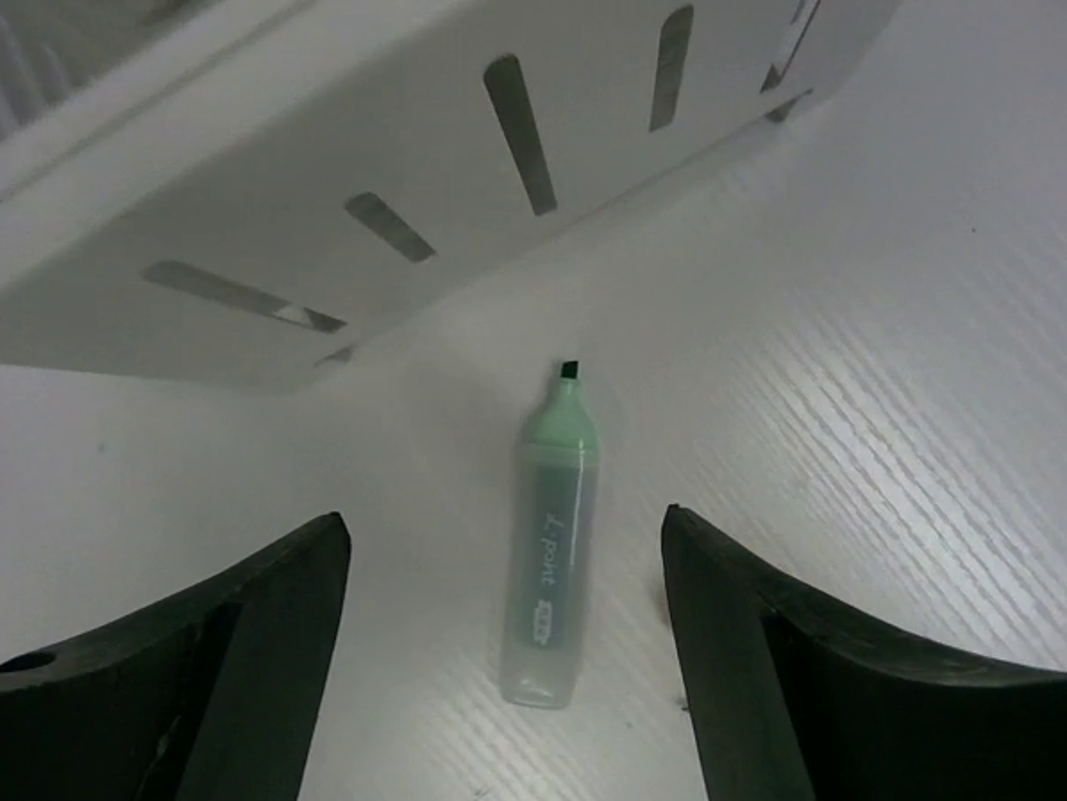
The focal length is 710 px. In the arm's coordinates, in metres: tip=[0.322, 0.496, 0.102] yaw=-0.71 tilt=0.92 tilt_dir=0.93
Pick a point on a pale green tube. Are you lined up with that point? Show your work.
Pale green tube: pixel (558, 455)
Going straight down, the gripper lands at: (531, 508)
Offset right in the picture ≈ 0.008 m
Offset up in the picture ≈ 0.016 m
Picture right, in the arm's axes = (cos(yaw), sin(yaw)) = (cos(-0.71), sin(-0.71)) = (0.758, -0.652)
Picture up, in the arm's axes = (-sin(yaw), cos(yaw)) = (0.652, 0.758)
Move = offset right × picture right + offset up × picture up = 0.008 × (0.758, -0.652) + 0.016 × (0.652, 0.758) = (0.016, 0.007) m
New position = tip + move = (0.322, 0.496) + (0.016, 0.007) = (0.338, 0.503) m
Distance to move = √(0.016² + 0.007²) = 0.017 m
Lined up (within 0.02 m)? 0.017 < 0.02, so yes
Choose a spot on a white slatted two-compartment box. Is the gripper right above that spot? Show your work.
White slatted two-compartment box: pixel (210, 192)
Going straight down, the gripper lands at: (531, 508)
Offset right in the picture ≈ -0.034 m
Offset up in the picture ≈ 0.052 m
Picture right, in the arm's axes = (cos(yaw), sin(yaw)) = (cos(-0.71), sin(-0.71)) = (0.758, -0.652)
Picture up, in the arm's axes = (-sin(yaw), cos(yaw)) = (0.652, 0.758)
Move = offset right × picture right + offset up × picture up = -0.034 × (0.758, -0.652) + 0.052 × (0.652, 0.758) = (0.008, 0.062) m
New position = tip + move = (0.322, 0.496) + (0.008, 0.062) = (0.330, 0.558) m
Distance to move = √(0.008² + 0.062²) = 0.063 m
Lined up (within 0.02 m)? 0.063 ≥ 0.02, so no
